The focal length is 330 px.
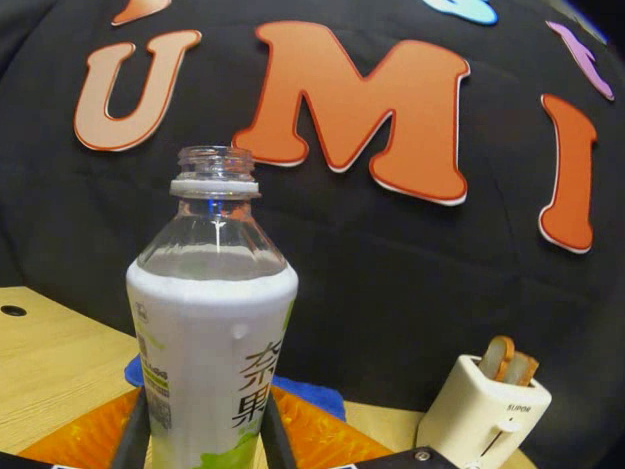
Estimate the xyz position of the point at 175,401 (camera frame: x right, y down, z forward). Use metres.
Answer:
(-0.042, 0.064, 0.088)

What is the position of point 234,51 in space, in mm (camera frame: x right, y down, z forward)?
(-99, -347, 449)

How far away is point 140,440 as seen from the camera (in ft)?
0.284

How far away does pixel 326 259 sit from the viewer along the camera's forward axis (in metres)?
0.417

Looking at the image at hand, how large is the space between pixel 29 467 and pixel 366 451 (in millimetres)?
107

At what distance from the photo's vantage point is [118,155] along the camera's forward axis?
0.454 metres

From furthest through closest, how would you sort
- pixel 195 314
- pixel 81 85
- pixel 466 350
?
pixel 81 85 > pixel 466 350 > pixel 195 314

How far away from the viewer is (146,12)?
1.628 ft

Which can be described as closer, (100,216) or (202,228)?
(202,228)

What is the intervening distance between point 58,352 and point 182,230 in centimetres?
40.7

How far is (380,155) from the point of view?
0.407 m

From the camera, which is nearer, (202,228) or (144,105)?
(202,228)

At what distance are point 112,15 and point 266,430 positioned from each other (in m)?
0.920

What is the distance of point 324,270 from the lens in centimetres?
41.7

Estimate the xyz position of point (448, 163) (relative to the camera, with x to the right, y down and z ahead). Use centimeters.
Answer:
(18.9, -10.4, 39.7)

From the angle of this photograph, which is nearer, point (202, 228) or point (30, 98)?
point (202, 228)

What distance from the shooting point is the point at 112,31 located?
49.4 centimetres

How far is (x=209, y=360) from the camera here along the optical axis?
84mm

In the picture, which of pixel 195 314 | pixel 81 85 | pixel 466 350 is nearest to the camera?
pixel 195 314

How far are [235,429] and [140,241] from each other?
0.425m

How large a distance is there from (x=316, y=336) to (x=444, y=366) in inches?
7.91

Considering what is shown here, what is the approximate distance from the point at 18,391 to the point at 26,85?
81.1 centimetres

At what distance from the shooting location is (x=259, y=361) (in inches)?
3.69
